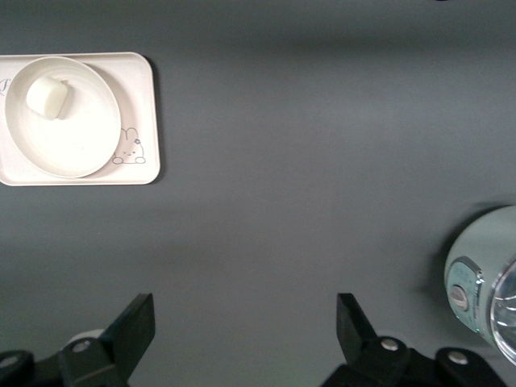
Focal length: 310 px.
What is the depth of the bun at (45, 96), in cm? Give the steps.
True size ≈ 6.3 cm
Endpoints: (38, 112), (55, 79)
Apparent size = √((55 - 38)² + (112 - 79)²) = 37 px
Distance from the camera = focal length · true size / apparent size = 310 · 6.3 / 37 = 52.8 cm
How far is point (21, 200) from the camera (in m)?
0.581
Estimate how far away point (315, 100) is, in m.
0.527
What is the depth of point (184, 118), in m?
0.540
